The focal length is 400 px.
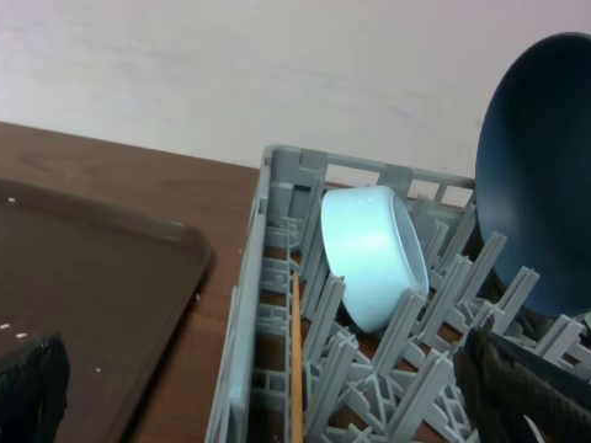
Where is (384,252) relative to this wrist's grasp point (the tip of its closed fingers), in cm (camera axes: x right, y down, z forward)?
(6.9, -1.3, 18.3)

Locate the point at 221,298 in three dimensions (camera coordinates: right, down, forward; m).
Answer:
(-0.067, 0.069, 0.354)

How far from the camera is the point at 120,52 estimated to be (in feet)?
1.704

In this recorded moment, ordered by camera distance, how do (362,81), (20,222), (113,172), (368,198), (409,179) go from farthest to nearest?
(362,81)
(113,172)
(409,179)
(20,222)
(368,198)

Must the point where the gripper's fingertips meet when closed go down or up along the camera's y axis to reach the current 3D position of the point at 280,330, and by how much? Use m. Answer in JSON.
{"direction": "down", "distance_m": 0.052}

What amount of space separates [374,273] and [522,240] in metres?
0.178

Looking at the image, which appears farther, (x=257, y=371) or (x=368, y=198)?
(x=368, y=198)

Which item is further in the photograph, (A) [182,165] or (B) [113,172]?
(A) [182,165]

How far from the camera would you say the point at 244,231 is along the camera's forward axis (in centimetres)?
45.4

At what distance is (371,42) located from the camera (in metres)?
0.526

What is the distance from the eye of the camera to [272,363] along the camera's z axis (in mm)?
293

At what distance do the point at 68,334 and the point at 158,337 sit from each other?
0.065m

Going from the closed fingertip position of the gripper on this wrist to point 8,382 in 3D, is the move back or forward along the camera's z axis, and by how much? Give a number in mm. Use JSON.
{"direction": "back", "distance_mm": 26}

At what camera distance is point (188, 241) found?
1.334ft

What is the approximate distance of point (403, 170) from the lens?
449 millimetres

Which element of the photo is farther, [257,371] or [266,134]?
[266,134]

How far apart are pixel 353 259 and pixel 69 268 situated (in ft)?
0.812

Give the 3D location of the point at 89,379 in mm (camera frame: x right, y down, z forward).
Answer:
(-138, 106, 253)

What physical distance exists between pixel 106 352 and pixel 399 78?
48.2cm

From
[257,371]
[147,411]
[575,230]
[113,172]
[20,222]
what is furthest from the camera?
[113,172]

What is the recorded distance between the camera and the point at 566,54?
29.0cm

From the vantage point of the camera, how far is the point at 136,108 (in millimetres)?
558

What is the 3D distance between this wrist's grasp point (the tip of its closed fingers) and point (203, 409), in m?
0.193

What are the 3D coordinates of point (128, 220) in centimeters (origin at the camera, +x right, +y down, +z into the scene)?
(-17.8, -0.1, 41.1)

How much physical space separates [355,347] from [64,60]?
55.1cm

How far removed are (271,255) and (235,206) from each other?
117 millimetres

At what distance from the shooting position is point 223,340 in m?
0.312
